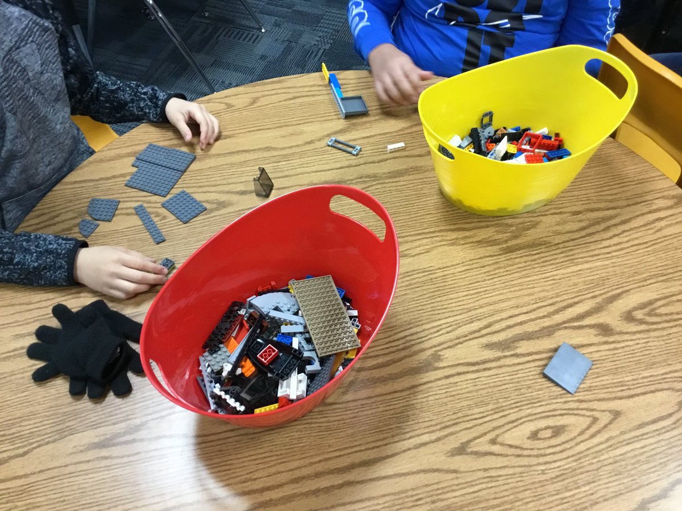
The red plastic bin near x=262, y=262 — real length in metres? The maximum extent of the red plastic bin near x=262, y=262 is roughly 0.379 metres.
What gripper opening do I need for the pair of black gloves near x=88, y=350 in metres? Side to side, the width of the pair of black gloves near x=88, y=350 is about 0.120 metres.
